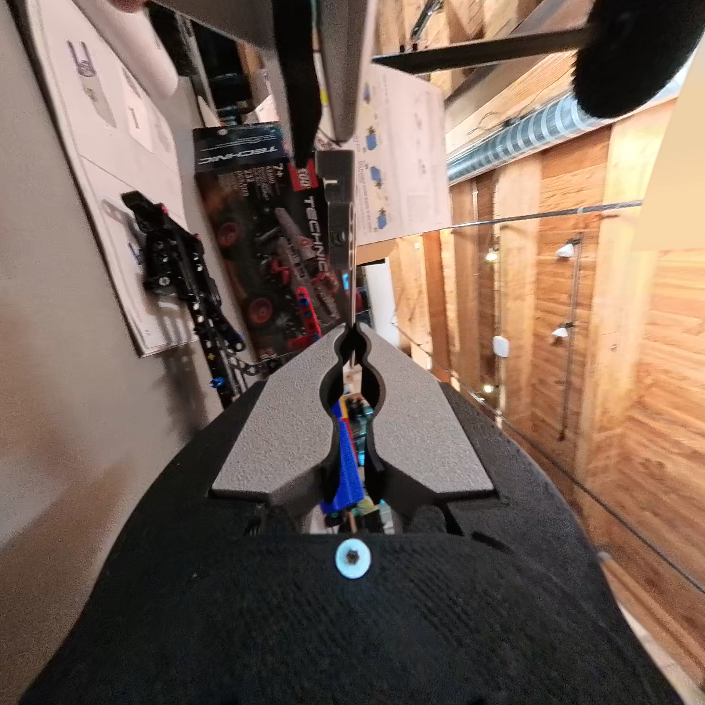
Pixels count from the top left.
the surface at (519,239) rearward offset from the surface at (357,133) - 2.828 meters
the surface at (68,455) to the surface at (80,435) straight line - 0.009 meters
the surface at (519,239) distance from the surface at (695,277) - 1.564 meters
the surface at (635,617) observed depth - 2.895 meters
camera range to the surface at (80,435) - 0.108 meters
